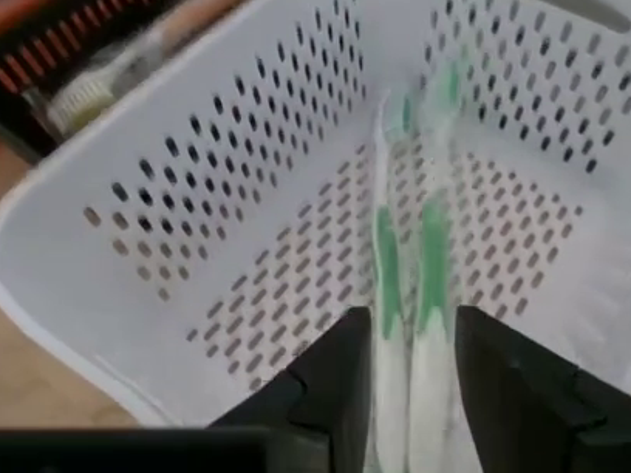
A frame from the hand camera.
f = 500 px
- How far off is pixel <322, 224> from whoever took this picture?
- about 22.4 centimeters
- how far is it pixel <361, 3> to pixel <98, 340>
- about 15.8 centimeters
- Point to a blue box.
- no blue box in view
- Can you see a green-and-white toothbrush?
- yep
